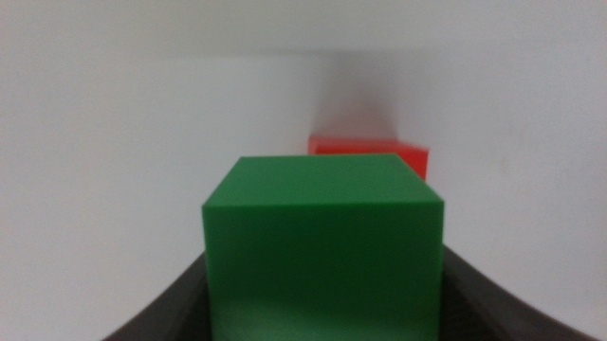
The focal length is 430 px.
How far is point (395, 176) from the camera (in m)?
0.124
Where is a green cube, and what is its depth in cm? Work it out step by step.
Pixel: (323, 223)
Opposite edges: (206, 247), (441, 247)
Apparent span = 441 - 206 = 235 px
Actual span: about 5.4 cm
Distance from the camera = focal length * actual span / apparent span = 430 * 5.4 / 235 = 9.9 cm
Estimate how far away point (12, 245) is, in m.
0.238
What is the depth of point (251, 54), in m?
0.224
